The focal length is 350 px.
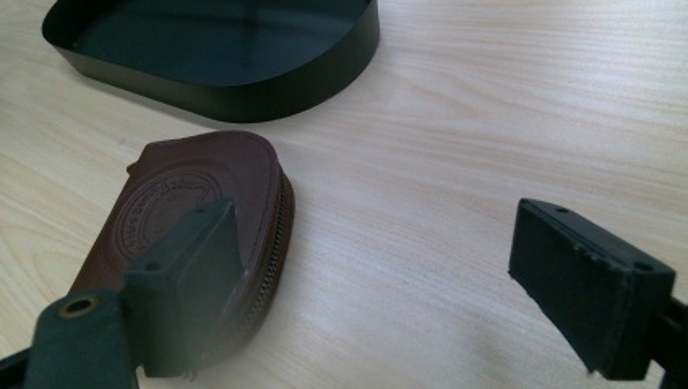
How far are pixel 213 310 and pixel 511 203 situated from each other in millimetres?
131

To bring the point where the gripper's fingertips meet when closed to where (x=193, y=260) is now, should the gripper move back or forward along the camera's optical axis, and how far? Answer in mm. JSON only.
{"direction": "back", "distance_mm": 41}

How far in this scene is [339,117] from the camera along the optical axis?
205 millimetres

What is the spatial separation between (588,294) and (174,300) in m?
0.080

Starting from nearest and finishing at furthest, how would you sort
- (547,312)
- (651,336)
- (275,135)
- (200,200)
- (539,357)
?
(651,336)
(547,312)
(539,357)
(200,200)
(275,135)

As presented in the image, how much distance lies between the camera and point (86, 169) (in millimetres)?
223

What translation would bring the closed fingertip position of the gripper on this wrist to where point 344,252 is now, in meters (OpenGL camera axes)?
(-0.008, -0.020, -0.047)

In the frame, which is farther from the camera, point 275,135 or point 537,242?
point 275,135

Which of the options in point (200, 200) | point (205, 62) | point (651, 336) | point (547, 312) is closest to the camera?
point (651, 336)

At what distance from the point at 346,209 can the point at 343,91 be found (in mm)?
84

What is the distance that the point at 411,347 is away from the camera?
13.2cm

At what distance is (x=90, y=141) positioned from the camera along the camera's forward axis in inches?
9.36

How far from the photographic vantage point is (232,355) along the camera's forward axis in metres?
0.142

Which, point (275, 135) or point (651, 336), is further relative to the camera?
point (275, 135)

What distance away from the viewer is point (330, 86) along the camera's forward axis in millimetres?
209

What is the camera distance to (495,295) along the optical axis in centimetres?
13.7

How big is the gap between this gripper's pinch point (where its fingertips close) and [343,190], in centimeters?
6.6

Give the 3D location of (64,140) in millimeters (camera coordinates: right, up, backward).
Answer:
(-196, 38, -245)

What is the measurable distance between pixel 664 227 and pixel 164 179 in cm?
21.6

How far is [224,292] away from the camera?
0.088 m

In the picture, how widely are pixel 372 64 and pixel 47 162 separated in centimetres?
22.5

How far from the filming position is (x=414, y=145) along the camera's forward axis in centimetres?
18.4

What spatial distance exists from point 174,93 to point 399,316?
0.188 m

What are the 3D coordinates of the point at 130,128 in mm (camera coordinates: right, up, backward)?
(-144, 44, -237)

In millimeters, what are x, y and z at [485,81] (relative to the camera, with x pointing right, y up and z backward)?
(81, 64, -199)

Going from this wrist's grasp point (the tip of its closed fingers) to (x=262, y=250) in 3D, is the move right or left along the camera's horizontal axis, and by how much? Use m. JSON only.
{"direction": "left", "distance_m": 0.041}

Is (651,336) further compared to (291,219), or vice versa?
(291,219)
